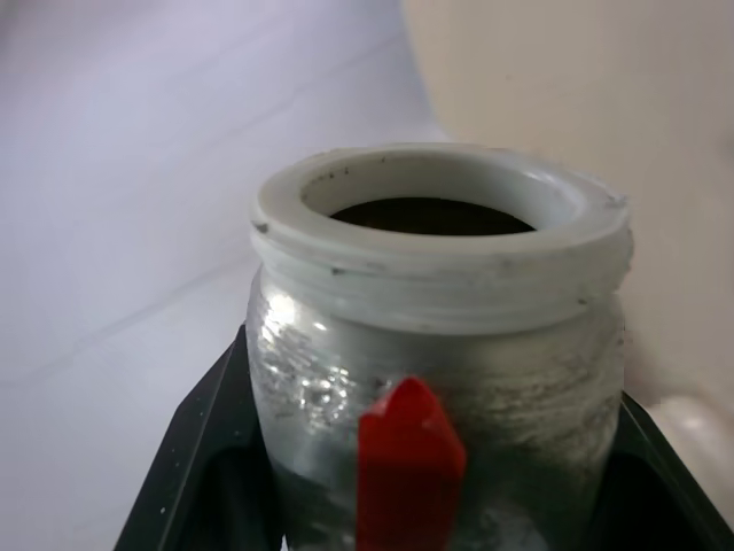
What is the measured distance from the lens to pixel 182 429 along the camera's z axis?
60 mm

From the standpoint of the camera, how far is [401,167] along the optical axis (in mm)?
70

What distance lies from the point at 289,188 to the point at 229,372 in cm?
2.9

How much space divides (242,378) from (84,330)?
2.850 ft

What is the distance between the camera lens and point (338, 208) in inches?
2.75

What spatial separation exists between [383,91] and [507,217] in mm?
814

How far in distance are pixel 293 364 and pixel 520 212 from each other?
0.041 metres

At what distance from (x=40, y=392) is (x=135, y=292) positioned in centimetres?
23.7

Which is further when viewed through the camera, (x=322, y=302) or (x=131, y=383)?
(x=131, y=383)

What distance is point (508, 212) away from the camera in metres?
0.071

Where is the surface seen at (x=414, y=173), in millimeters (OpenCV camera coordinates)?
(8, -16, 70)

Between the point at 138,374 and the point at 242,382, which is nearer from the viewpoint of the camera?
the point at 242,382

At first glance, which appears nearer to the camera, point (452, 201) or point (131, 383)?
point (452, 201)

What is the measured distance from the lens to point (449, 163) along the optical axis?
69mm

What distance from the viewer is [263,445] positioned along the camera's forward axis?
60 mm

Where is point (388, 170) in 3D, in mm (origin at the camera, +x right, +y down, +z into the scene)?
(3, -17, 70)

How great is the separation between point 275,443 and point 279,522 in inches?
0.53

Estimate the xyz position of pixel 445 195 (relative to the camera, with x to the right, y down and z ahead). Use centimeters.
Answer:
(1.3, -1.3, 7.2)

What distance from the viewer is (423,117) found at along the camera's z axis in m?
0.790

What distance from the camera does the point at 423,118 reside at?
78.9cm

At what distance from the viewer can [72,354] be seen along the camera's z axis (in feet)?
2.561
